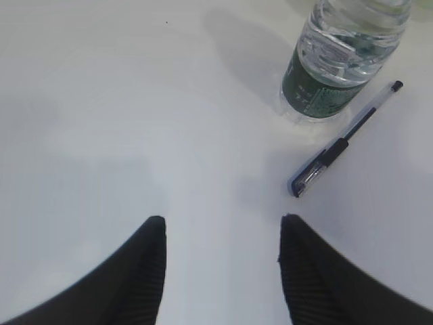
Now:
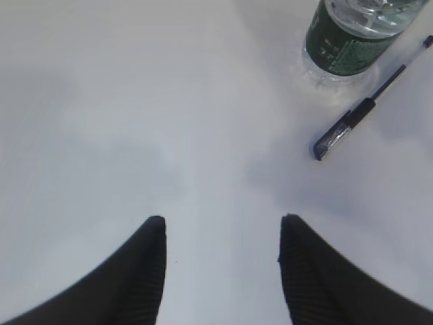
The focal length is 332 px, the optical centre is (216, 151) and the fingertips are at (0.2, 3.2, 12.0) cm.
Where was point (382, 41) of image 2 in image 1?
[351, 89]
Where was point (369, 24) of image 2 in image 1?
[341, 74]
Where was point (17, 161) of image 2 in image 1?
out of view
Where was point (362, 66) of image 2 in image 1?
[334, 110]
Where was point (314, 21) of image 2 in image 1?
[289, 69]
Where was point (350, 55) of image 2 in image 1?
[322, 100]
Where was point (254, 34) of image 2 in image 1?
[235, 77]
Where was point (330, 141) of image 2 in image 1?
[307, 178]
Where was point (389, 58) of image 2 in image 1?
[360, 101]
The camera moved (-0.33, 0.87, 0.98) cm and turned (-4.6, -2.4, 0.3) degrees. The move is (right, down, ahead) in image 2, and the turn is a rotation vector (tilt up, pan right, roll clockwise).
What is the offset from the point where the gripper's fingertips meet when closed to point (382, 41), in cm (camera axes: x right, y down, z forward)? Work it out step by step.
Same point in image 1: (351, 89)
Lens distortion: small
With the camera's turn undone = (351, 89) rotated by (4.6, 2.4, -0.3) degrees = (370, 59)
Parallax in y = 59 - 41 = 18 px
Pixels from centre = 59 - 151 = -92 px
Depth = (focal length * move down - pixels from centre * move ahead) / parallax = (332 * 0.87 - (-92) * 0.98) / 18 = (288.84 - (-90.16)) / 18 = 379 / 18 = 21.1 cm
Right of the camera ≈ 10.4 cm
Down from the camera ≈ -6.9 cm
Offset = (right, down, depth) - fingertips = (10.4, -6.9, 21.1) - (0.2, 3.2, 12.0) = (10.2, -10.1, 9.1) cm
Between the fingers? no
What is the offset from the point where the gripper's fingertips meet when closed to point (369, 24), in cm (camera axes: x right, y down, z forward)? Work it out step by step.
Same point in image 1: (341, 74)
Lens distortion: small
With the camera's turn undone = (341, 74) rotated by (4.6, 2.4, -0.3) degrees = (360, 43)
Parallax in y = 43 - 24 = 19 px
Pixels from centre = 43 - 151 = -108 px
Depth = (focal length * move down - pixels from centre * move ahead) / parallax = (332 * 0.87 - (-108) * 0.98) / 19 = (288.84 - (-105.84)) / 19 = 394.68 / 19 = 20.8 cm
Right of the camera = (x - centre x) * depth / focal length = (369 - 216) * 20.8 / 332 = 9.6 cm
Down from the camera = (y - centre y) * depth / focal length = (24 - 151) * 20.8 / 332 = -8.0 cm
Offset = (right, down, depth) - fingertips = (9.6, -8.0, 20.8) - (0.2, 3.2, 12.0) = (9.4, -11.2, 8.8) cm
Between the fingers? no
